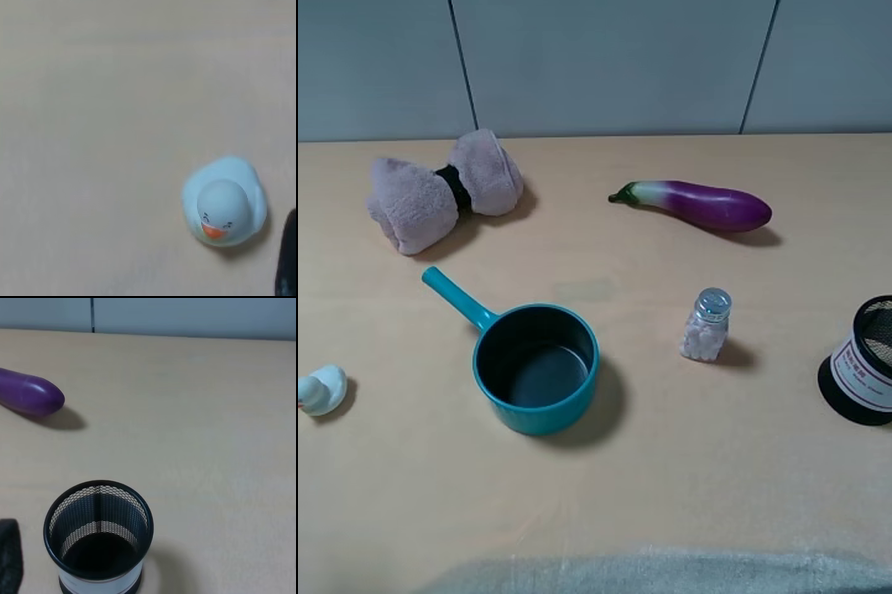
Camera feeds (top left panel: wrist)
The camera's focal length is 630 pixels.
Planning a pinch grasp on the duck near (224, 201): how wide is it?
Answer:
Approx. 4.7 cm.
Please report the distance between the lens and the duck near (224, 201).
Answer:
Approx. 33.4 cm.
